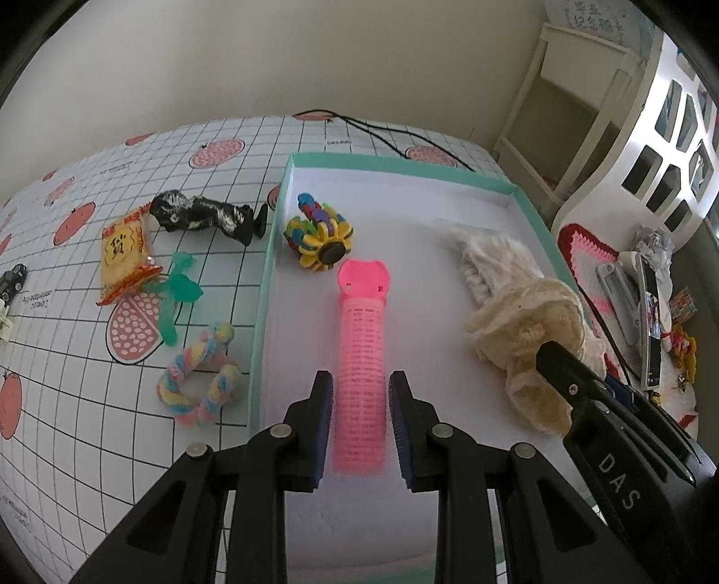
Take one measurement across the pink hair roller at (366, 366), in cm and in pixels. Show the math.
Real size ≈ 2.0 cm
Opposite edges: (339, 366), (383, 367)
Size in pixels = √((383 − 339)² + (367 − 366)²) = 44 px
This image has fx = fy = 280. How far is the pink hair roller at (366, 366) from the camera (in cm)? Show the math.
Distance from the camera = focal length × real size / size in pixels = 280 × 2.0 / 44 = 12.7 cm
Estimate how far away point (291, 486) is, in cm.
6.5
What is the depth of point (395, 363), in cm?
15.5
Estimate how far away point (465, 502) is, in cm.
5.0
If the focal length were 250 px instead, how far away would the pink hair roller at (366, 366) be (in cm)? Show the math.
Distance from the camera = focal length × real size / size in pixels = 250 × 2.0 / 44 = 11.4 cm
